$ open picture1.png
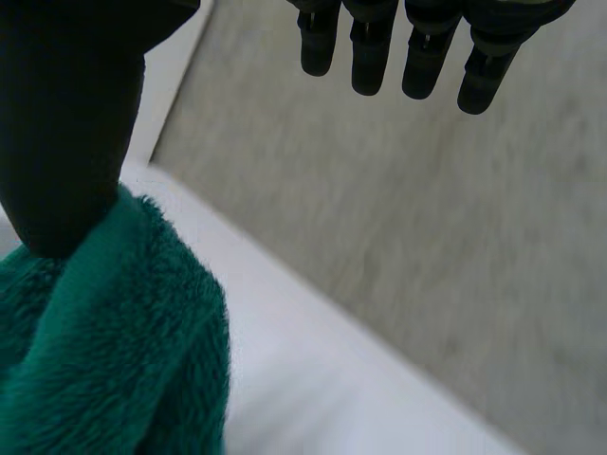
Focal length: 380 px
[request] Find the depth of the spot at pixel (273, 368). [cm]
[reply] 44.7
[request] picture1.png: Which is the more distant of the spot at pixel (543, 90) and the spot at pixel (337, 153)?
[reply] spot at pixel (337, 153)
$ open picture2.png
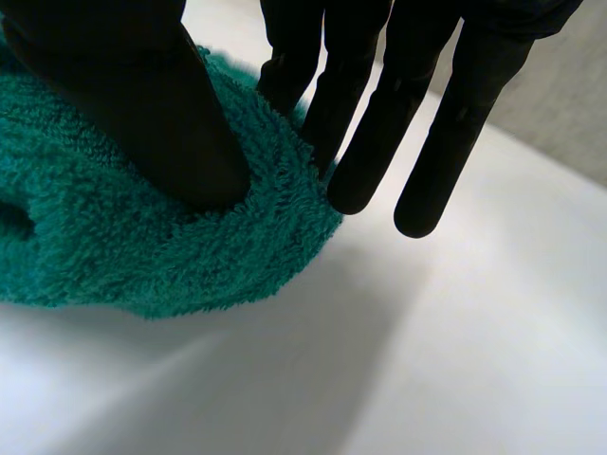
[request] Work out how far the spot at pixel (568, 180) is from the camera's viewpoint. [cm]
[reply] 49.5
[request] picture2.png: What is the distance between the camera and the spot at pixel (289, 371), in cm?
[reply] 17.3
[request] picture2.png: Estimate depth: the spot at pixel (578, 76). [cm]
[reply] 51.2
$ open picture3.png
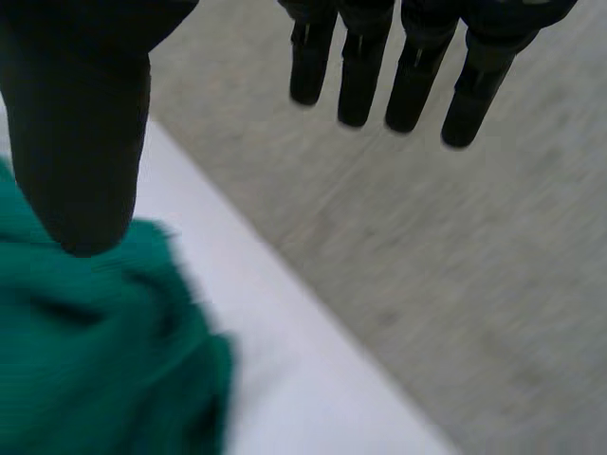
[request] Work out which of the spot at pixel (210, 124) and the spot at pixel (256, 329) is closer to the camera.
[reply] spot at pixel (256, 329)
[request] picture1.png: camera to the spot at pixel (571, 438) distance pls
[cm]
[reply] 52.2
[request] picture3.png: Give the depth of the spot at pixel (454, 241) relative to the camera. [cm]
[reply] 55.6
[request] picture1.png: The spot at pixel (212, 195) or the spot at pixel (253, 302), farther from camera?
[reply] spot at pixel (212, 195)
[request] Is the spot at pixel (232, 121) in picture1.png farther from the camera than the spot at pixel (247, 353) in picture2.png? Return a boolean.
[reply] true
